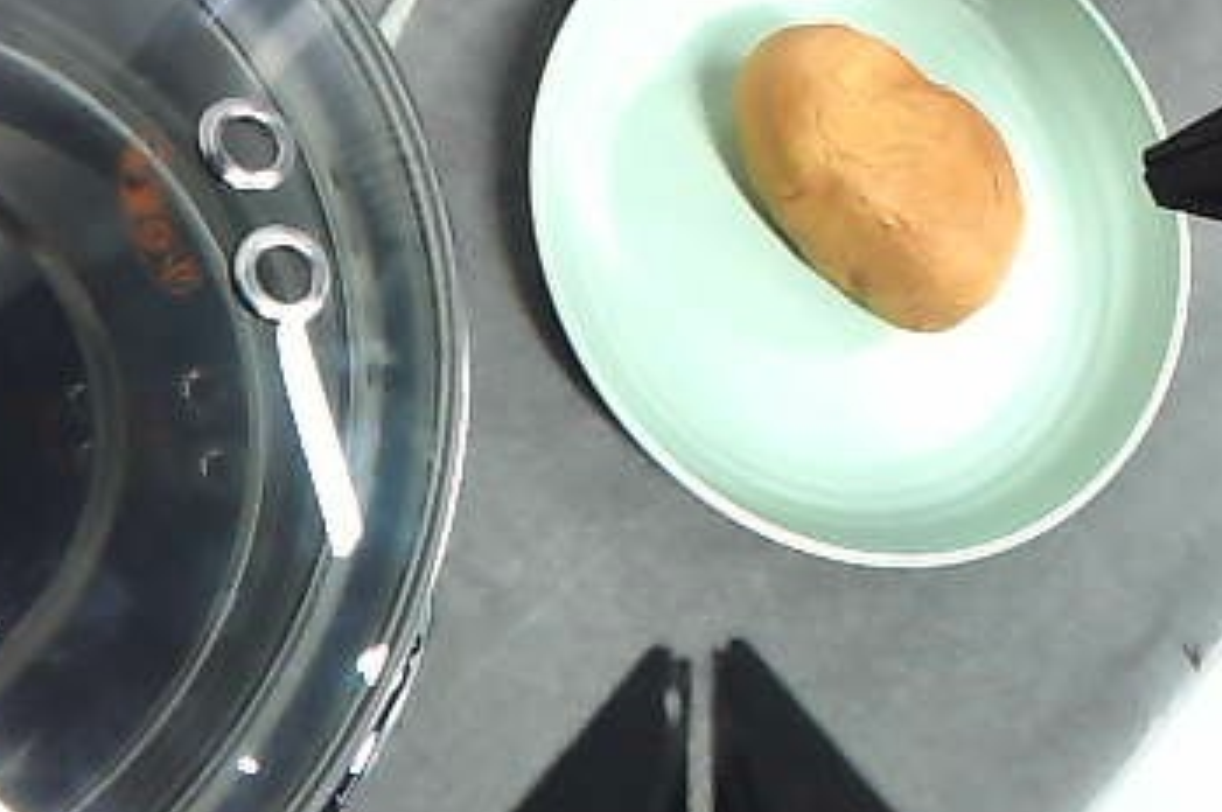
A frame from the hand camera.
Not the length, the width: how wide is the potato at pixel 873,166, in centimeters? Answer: 5.9
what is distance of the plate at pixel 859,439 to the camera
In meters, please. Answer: 0.452
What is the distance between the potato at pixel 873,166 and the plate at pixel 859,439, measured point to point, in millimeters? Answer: 81
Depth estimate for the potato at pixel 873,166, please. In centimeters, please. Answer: 42.3
